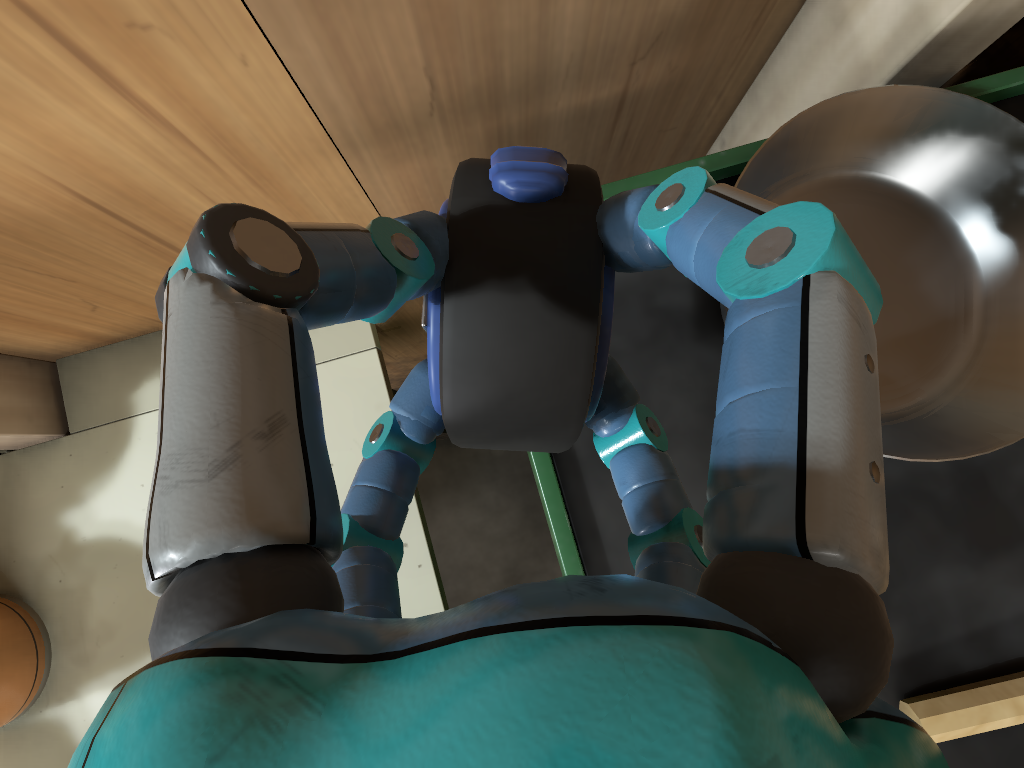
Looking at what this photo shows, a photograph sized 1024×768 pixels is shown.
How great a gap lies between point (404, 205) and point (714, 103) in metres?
0.22

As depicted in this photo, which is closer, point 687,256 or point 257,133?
point 687,256

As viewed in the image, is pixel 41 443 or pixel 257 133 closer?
pixel 257 133

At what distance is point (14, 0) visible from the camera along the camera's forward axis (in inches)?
6.51

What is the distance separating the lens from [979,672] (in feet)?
0.73

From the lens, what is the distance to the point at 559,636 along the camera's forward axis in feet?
0.10

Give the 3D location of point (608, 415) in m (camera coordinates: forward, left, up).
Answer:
(0.128, -0.024, -0.008)

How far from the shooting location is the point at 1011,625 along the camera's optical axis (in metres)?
0.23

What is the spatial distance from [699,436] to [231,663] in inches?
8.89

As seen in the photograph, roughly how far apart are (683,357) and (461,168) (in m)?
0.16

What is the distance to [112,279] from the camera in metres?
0.35

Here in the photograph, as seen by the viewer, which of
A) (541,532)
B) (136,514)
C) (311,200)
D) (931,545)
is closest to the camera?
(931,545)

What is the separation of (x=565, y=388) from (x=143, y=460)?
18.44 inches

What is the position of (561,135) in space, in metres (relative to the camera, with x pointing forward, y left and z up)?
(0.331, -0.031, 0.157)

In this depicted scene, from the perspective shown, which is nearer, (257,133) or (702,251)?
(702,251)

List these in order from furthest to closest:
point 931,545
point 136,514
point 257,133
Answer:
1. point 136,514
2. point 257,133
3. point 931,545

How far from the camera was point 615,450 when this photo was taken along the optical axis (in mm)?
129

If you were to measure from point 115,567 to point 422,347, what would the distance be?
1.543 ft

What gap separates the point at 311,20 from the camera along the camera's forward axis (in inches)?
7.95

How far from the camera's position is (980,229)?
0.23 metres

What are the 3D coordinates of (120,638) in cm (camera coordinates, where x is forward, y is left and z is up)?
(42.7, 31.9, -20.7)

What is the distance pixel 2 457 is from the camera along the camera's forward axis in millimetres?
444

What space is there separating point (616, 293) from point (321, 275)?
190mm
